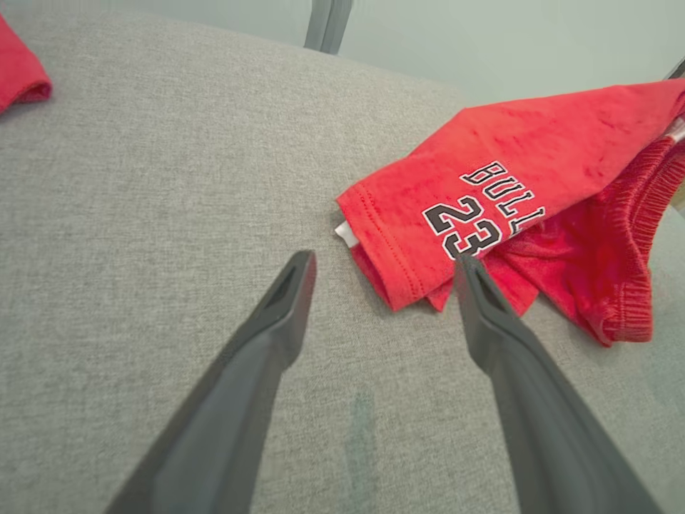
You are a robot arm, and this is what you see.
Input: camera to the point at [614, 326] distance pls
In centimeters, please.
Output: 19.0 cm
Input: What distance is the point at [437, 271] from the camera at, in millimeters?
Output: 173 mm
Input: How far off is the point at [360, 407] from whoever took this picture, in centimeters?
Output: 14.4 cm
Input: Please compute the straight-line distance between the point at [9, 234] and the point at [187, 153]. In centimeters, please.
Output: 8.6 cm
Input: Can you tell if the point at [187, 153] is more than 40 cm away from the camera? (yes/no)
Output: no
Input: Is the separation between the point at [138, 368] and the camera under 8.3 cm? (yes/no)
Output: no
